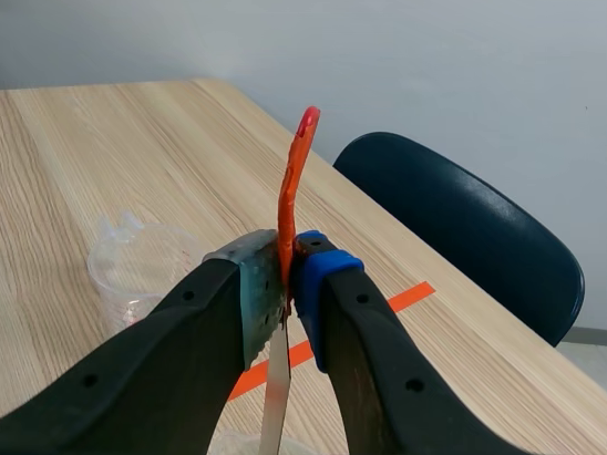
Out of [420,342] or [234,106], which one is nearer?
[420,342]

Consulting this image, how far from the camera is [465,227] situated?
2.033 feet

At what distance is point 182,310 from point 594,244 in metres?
1.448

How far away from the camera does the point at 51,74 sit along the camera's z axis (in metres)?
0.932

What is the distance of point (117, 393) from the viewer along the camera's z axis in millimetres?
61

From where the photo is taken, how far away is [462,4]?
0.834 meters

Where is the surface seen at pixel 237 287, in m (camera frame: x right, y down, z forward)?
(-0.015, 0.014, 0.099)

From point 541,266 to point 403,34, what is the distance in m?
0.561

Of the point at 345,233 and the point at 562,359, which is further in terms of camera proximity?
the point at 345,233

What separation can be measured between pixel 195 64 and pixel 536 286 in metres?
0.769

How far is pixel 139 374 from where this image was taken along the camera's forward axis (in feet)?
0.216

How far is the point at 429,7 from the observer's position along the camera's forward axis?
0.839 meters

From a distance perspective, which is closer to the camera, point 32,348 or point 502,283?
point 32,348

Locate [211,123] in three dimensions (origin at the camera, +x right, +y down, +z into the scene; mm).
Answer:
(-162, -183, 776)

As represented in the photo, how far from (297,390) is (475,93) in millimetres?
807

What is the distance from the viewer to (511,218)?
589 mm

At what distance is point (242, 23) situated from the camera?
867 mm
